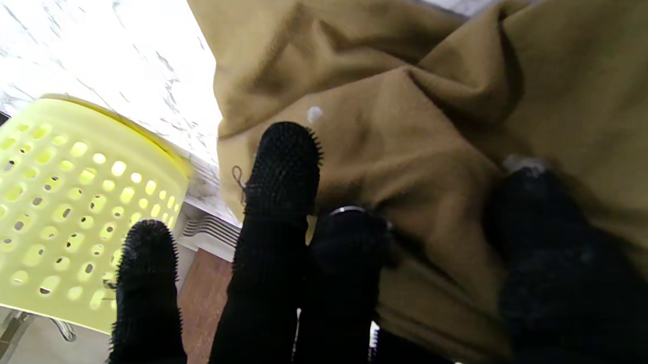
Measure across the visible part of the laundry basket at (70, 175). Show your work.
Actual size ≈ 17.7 cm
Edge pixels: (38, 313), (90, 104)
Size in the image = √((90 - 38)² + (313 - 104)²) = 215 px
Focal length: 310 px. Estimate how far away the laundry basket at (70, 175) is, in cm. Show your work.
Distance = focal length · actual size / size in the image = 310 · 17.7 / 215 = 25.5 cm
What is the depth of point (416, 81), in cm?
9.8
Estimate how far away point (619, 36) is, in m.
0.076
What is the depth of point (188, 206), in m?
0.498
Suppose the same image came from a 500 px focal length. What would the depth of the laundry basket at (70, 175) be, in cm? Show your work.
Distance = focal length · actual size / size in the image = 500 · 17.7 / 215 = 41.2 cm
